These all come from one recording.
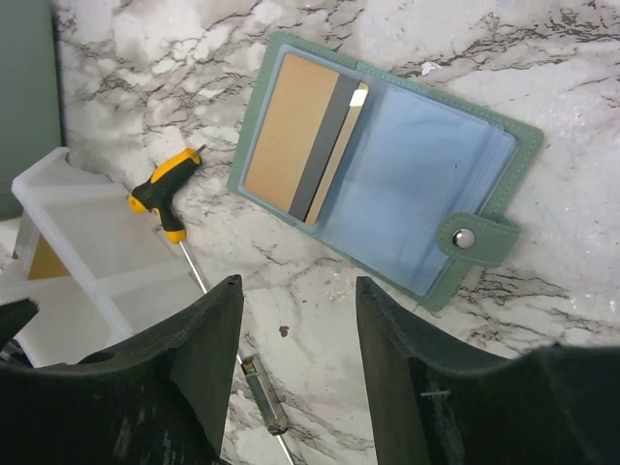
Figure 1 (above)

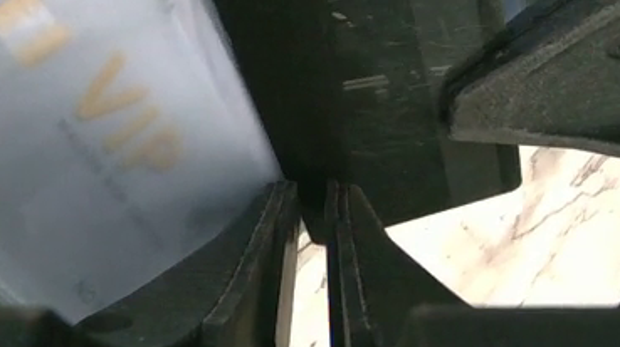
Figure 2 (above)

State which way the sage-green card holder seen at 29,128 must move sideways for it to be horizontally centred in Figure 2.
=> Right.
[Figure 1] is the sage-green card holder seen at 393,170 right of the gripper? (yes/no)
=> Yes.
